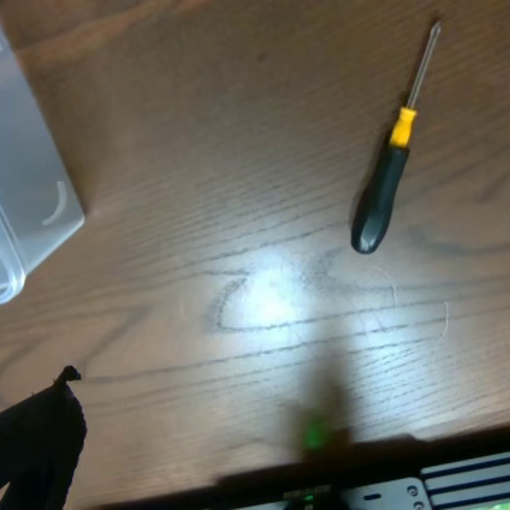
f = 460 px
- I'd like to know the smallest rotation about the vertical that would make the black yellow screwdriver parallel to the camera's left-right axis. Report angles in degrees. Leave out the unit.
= 77
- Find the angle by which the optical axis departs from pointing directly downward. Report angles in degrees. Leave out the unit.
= 26
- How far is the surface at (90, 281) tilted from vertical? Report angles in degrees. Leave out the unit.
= 90
